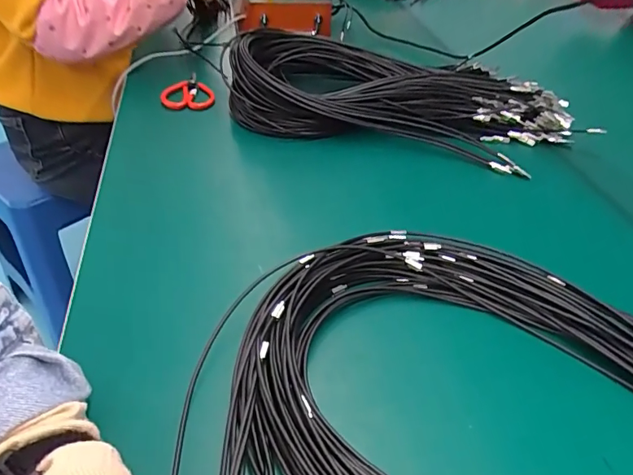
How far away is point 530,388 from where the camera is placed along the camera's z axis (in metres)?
0.380

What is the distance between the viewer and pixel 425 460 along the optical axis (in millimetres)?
371

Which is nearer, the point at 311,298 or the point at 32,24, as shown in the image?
the point at 311,298

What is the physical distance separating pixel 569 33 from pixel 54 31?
4.045ft

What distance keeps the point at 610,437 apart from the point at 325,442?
8.67 inches

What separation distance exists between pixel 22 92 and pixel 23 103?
0.024 meters

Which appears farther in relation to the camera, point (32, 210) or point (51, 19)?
point (32, 210)

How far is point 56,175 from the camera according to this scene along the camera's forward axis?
35.42 inches

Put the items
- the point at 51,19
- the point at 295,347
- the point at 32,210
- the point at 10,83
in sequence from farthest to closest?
the point at 32,210, the point at 10,83, the point at 51,19, the point at 295,347

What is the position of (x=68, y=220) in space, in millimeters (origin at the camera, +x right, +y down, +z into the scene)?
(-620, -42, 1161)

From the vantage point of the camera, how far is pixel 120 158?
3.210 feet

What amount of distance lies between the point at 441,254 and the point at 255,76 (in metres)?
0.377

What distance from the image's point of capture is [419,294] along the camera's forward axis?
0.456 m

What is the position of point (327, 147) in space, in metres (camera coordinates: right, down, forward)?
(0.016, -0.132, 0.679)

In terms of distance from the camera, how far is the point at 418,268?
0.461m

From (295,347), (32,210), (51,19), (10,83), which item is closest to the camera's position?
(295,347)

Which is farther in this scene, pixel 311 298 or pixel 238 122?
pixel 238 122

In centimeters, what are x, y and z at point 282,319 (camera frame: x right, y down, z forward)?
(-2.8, 6.8, 38.8)

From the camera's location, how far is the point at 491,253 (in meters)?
0.460

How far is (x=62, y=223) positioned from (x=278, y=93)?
79.2 centimetres

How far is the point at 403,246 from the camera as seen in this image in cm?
45.9

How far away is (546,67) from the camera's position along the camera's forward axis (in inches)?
44.63

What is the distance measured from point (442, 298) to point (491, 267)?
0.189 feet
